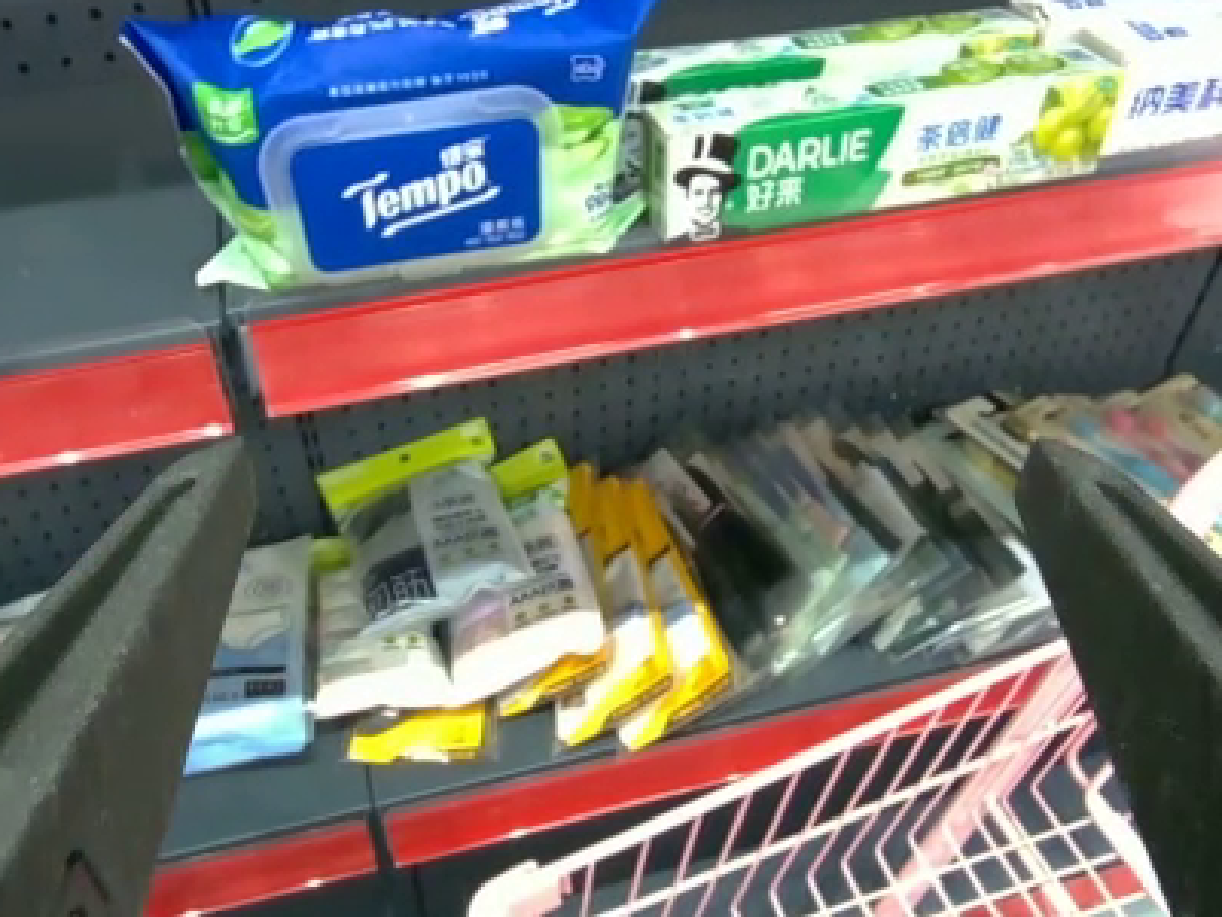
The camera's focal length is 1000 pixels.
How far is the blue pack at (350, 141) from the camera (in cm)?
38.9
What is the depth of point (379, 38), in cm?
35.9
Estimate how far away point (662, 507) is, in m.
0.859
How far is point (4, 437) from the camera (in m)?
0.407
